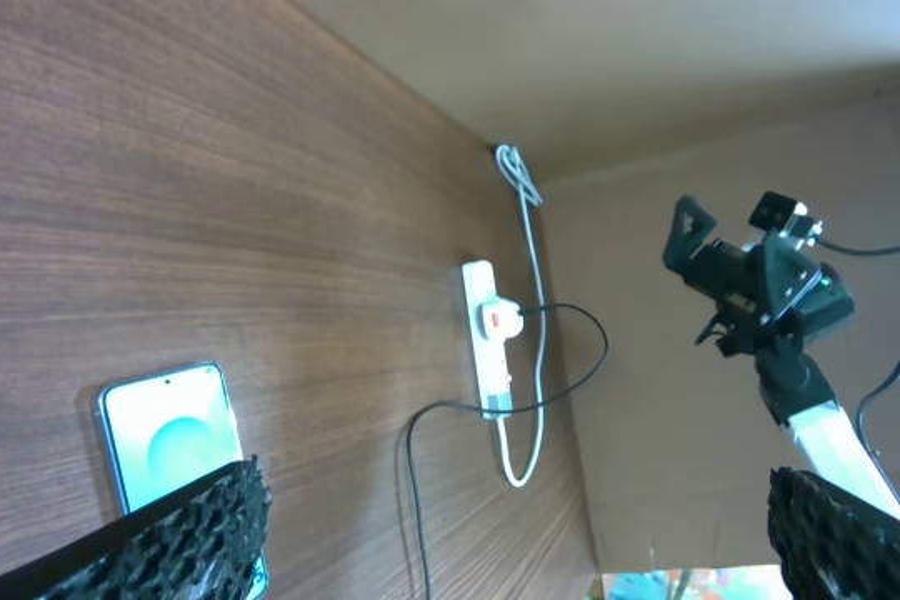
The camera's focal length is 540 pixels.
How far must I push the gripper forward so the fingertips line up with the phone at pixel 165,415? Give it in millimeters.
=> 164mm.
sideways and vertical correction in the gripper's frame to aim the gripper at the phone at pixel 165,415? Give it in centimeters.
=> Left 19.7cm and down 11.2cm.
